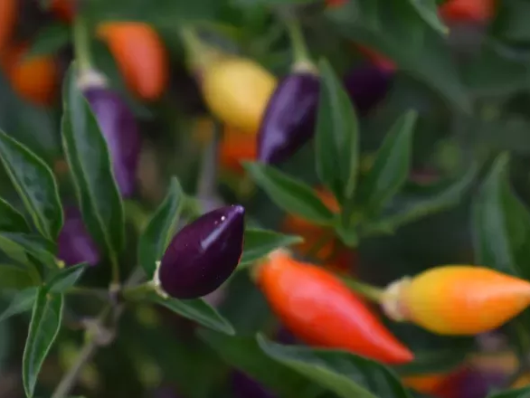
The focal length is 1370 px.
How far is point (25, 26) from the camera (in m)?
0.295
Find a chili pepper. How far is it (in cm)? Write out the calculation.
Position in the image: (326, 309)
Endpoints: (257, 266), (407, 362)
Size in pixels = √((407 - 257)² + (362 - 266)²) = 178 px
Physical size ≈ 2.9 cm
Distance = focal length · physical size / size in pixels = 1370 · 2.9 / 178 = 22.3 cm
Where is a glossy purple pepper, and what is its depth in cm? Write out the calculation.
Position in the image: (118, 135)
Endpoints: (102, 86), (134, 193)
Size in pixels = √((134 - 102)² + (193 - 86)²) = 112 px
Physical size ≈ 2.0 cm
Distance = focal length · physical size / size in pixels = 1370 · 2.0 / 112 = 24.5 cm
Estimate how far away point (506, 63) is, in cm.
26.9
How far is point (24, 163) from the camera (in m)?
0.206
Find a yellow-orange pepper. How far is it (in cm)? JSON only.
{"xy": [458, 299], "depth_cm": 21.5}
